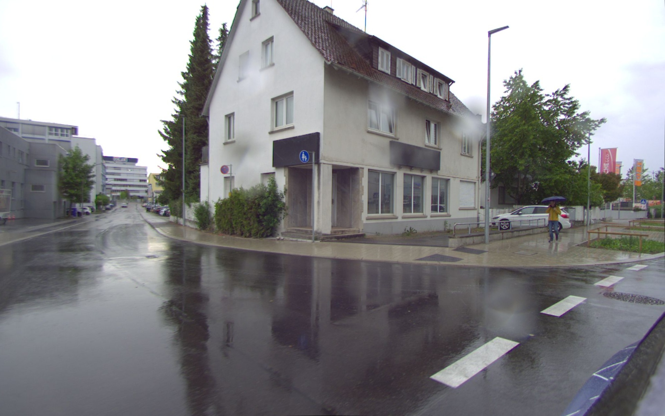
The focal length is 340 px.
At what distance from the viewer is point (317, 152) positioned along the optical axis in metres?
12.8

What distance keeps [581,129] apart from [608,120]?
1800 mm

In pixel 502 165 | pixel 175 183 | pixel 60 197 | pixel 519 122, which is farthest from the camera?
pixel 60 197

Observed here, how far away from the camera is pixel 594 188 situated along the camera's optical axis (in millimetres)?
29334

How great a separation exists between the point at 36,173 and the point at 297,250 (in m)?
49.9

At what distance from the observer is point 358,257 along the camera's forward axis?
974 centimetres

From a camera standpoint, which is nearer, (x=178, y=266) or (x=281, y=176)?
(x=178, y=266)

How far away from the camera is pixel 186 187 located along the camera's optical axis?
86.7ft

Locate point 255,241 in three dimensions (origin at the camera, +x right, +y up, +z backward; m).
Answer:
(-3.07, -1.51, -14.53)

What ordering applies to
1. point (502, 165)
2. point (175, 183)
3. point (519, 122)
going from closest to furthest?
point (519, 122)
point (502, 165)
point (175, 183)

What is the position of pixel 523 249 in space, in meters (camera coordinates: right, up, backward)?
(6.68, -1.49, -11.75)

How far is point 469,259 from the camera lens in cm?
967

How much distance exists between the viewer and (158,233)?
19.3m

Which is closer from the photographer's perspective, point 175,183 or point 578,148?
point 578,148

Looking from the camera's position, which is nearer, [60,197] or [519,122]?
[519,122]

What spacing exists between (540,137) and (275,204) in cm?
2150

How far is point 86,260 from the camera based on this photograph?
9469 millimetres

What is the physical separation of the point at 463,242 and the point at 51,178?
52.8m

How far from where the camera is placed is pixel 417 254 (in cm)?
1020

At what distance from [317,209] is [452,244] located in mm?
4960

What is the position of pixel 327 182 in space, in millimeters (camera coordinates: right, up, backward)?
(-23, 769, -12934)

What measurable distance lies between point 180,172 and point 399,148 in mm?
20511

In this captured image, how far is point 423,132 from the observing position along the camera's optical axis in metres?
17.7
